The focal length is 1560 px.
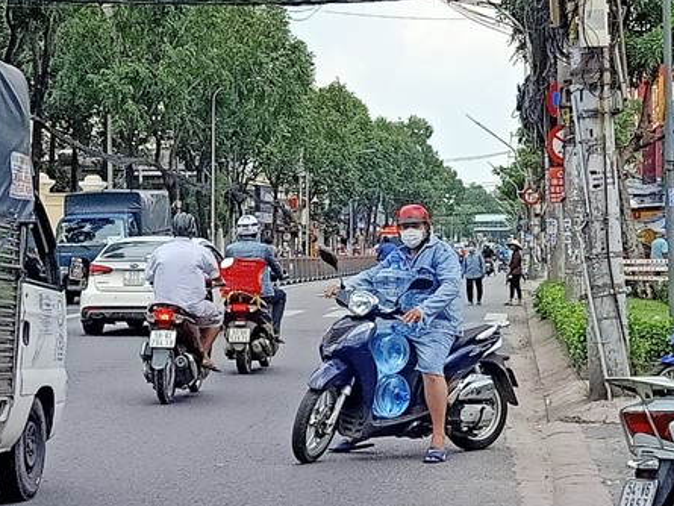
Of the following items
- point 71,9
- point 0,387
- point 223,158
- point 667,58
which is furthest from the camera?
point 223,158

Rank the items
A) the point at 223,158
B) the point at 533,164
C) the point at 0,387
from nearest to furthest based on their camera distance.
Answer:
1. the point at 0,387
2. the point at 533,164
3. the point at 223,158

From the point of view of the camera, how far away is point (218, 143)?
6294 centimetres

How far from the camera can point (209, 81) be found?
51970 mm

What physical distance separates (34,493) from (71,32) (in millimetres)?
32916

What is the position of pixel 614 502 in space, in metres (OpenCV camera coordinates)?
(1.61, 1.45, 8.97)

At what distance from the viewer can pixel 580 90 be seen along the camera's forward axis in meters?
13.7

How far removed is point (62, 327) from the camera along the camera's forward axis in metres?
9.88

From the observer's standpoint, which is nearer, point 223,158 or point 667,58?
point 667,58

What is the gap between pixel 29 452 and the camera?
30.8ft

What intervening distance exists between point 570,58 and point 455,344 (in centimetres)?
422

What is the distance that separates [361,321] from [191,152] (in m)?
53.8

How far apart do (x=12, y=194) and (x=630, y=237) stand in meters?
23.3

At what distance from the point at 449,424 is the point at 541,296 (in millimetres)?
20367

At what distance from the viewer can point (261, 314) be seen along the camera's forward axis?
57.8 feet

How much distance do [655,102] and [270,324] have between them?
5193 centimetres

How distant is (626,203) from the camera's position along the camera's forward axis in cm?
2625

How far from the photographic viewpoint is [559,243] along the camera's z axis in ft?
101

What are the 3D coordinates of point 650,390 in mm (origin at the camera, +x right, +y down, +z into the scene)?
(1361, 596, 6711)

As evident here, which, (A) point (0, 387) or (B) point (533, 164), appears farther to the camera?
(B) point (533, 164)

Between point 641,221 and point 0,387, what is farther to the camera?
point 641,221

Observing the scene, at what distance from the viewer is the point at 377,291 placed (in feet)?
35.1

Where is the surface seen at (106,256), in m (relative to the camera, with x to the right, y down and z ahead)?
(-3.54, 0.06, 24.38)
